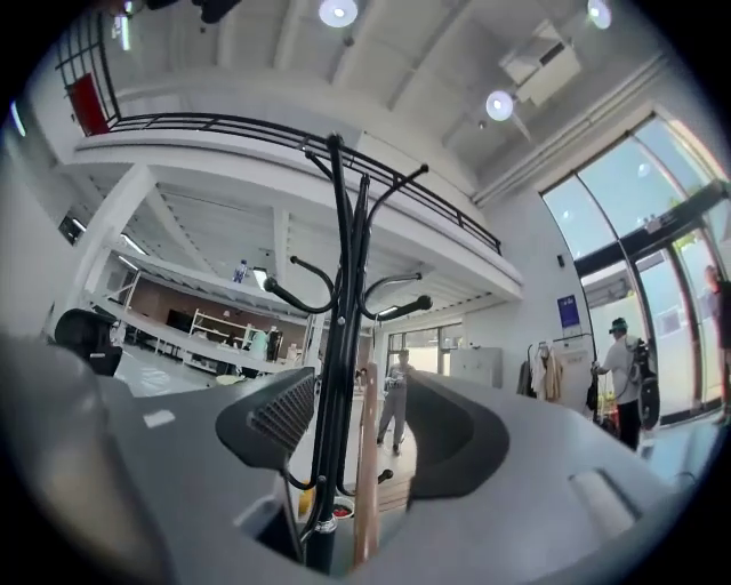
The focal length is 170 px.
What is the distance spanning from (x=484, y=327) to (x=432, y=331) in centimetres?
147.3

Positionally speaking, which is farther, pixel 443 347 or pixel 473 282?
pixel 443 347

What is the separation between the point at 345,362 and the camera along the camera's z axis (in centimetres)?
24.9

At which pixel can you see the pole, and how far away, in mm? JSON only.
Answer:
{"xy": [334, 344], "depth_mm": 257}

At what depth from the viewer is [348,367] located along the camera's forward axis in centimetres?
25.1

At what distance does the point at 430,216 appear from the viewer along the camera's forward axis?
63.40 inches

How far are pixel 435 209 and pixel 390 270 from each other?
1.10m

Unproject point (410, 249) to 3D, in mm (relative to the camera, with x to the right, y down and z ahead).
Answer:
(454, -380, 1654)

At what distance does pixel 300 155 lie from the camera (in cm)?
117.3

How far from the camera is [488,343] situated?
2.67 meters

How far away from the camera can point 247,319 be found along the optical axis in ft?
15.51

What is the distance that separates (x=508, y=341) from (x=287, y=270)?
398.2 centimetres

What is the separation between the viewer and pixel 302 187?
3.934 ft

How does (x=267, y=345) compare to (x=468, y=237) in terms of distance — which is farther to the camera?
(x=468, y=237)

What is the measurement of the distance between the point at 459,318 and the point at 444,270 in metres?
2.04

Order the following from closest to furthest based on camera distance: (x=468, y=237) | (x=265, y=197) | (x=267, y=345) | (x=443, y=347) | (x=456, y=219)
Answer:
(x=267, y=345), (x=265, y=197), (x=468, y=237), (x=456, y=219), (x=443, y=347)

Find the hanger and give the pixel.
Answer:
(339,389)

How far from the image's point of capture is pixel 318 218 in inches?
55.24

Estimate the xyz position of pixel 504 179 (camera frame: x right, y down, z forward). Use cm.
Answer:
(276.4, -214.2, 252.4)
